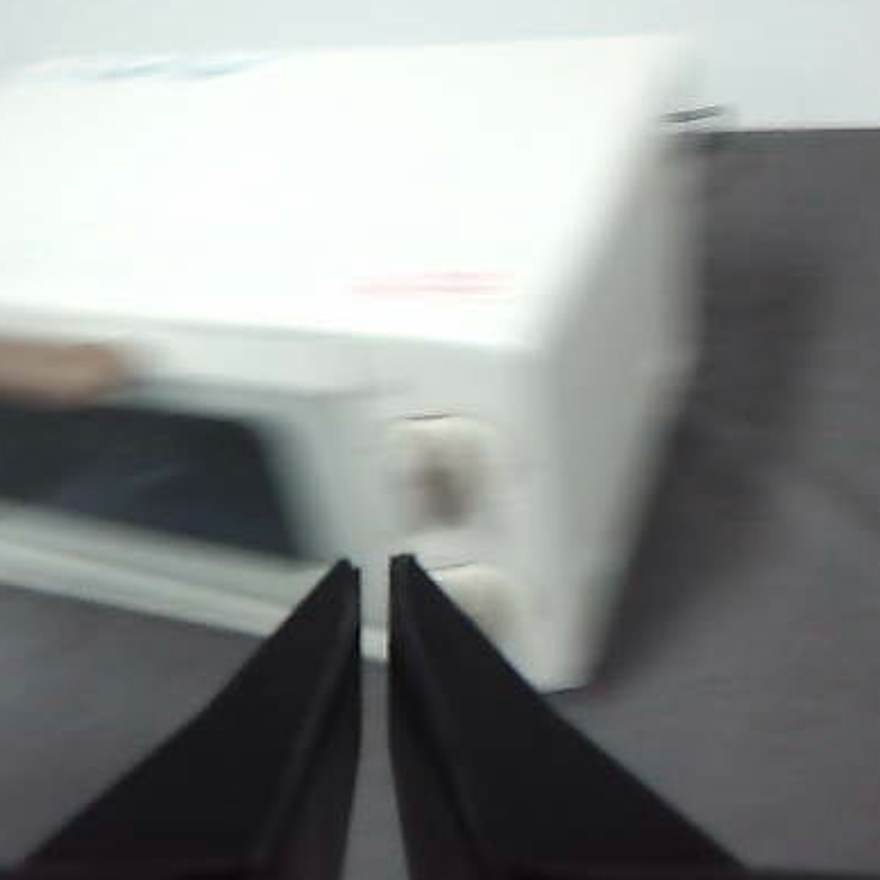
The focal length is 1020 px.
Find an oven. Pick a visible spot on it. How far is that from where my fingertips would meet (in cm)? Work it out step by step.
Where the fingertips would meet: pixel (377, 591), depth ≈ 12.3 cm
Oven: pixel (284, 325), depth ≈ 32.6 cm
Ahead = object depth - fingertip depth = 32.6 - 12.3 = 20.3 cm
Right of the fingertips ≈ -2.8 cm
Down from the fingertips ≈ -3.6 cm
Total distance = sqrt(ahead^2 + right^2 + down^2) = sqrt(20.3^2 + (-2.8)^2 + (-3.6)^2) = 20.8 cm
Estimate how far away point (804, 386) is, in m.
0.529
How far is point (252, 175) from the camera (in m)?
0.408
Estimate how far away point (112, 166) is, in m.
0.443
